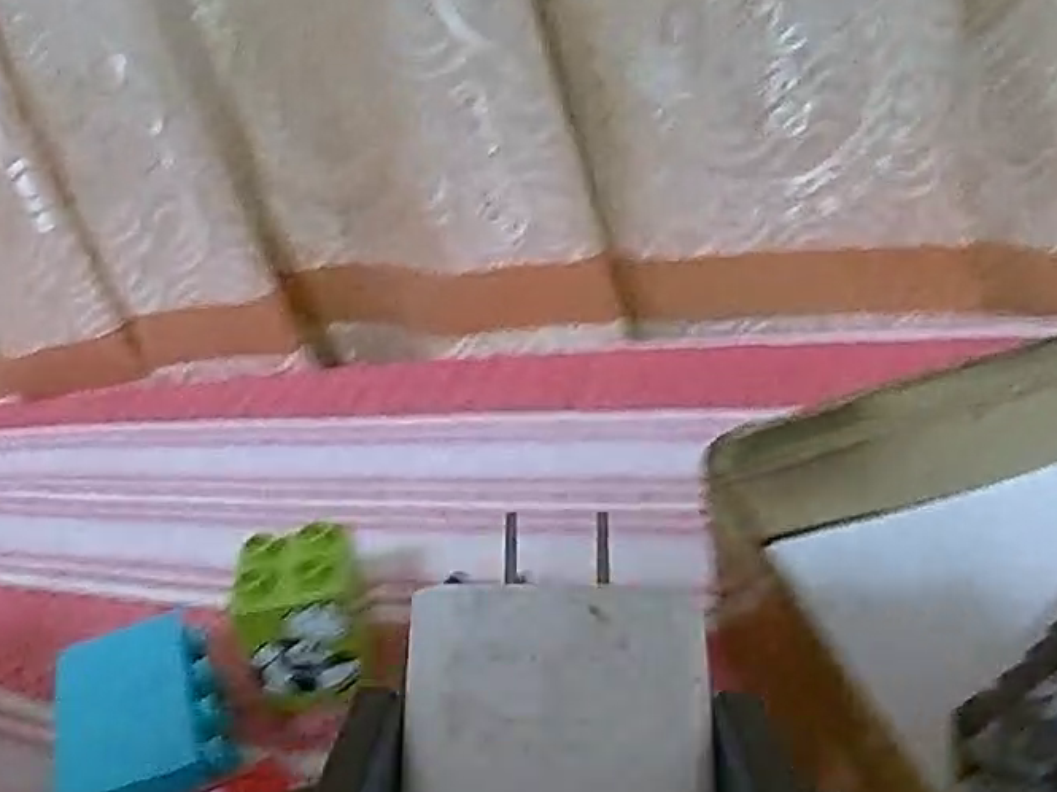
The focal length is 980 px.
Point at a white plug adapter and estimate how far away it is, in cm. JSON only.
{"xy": [555, 751], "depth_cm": 10.4}
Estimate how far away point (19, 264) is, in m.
0.440
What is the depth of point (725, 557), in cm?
22.5
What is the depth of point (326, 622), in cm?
24.0
